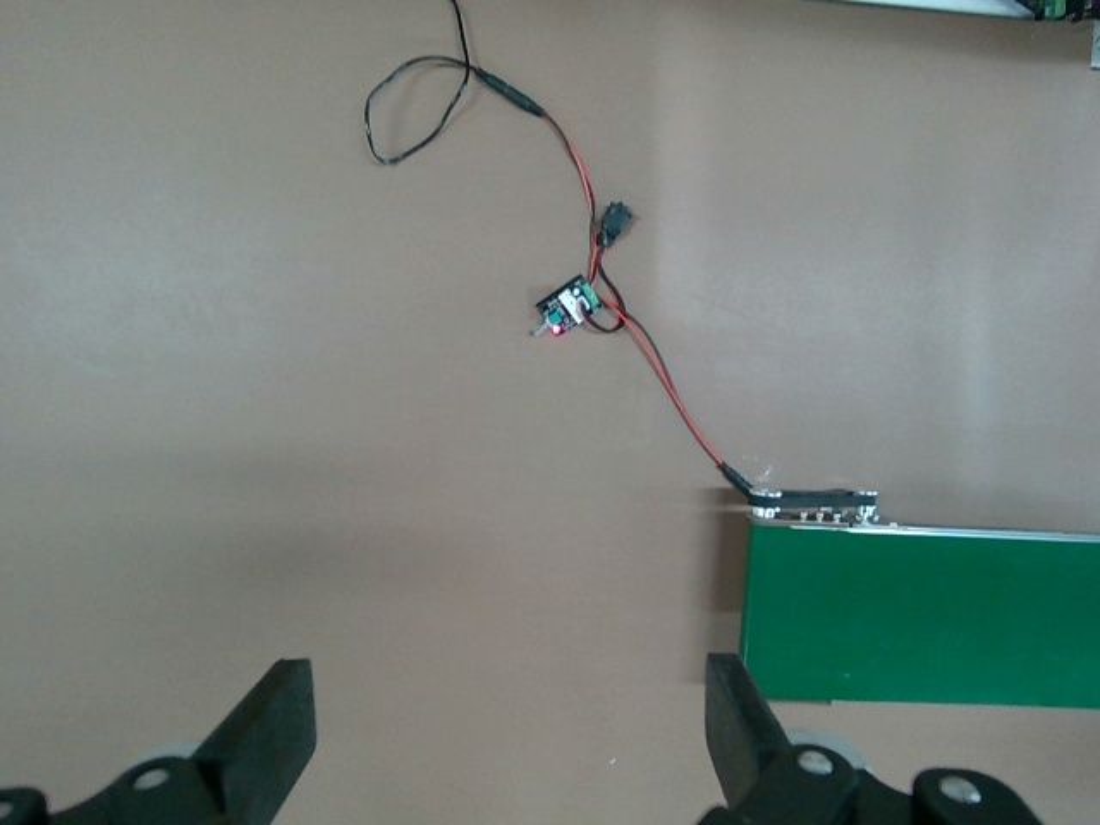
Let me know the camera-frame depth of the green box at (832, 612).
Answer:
About 56.0 cm from the camera.
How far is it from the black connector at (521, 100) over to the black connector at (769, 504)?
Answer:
~40.8 cm
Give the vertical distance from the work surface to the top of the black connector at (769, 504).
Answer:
It reaches 6.7 cm.
